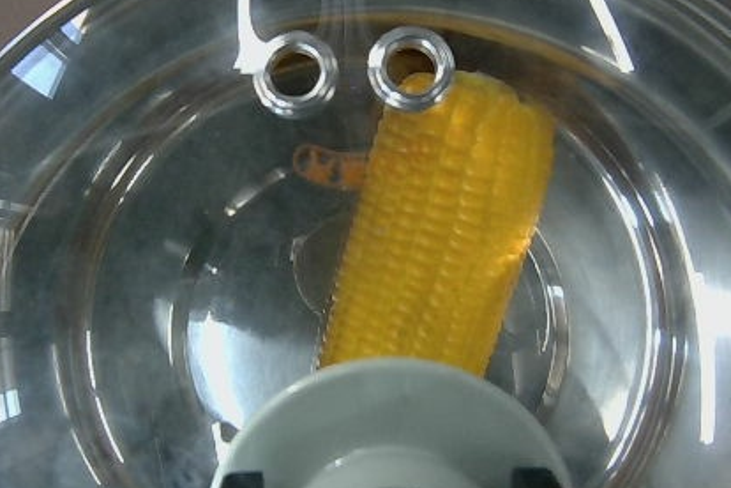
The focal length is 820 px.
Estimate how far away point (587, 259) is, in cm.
27.0
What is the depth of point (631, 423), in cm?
27.1
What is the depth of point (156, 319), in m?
0.275
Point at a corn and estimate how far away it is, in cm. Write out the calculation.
Position in the image: (454, 216)
Endpoints: (358, 195), (538, 225)
Size in pixels = √((538 - 358)² + (225 - 195)²) = 182 px
Real size ≈ 5.0 cm
Distance = focal length · real size / size in pixels = 820 · 5.0 / 182 = 22.5 cm
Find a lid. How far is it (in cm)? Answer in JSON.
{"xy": [76, 322], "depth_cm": 25.4}
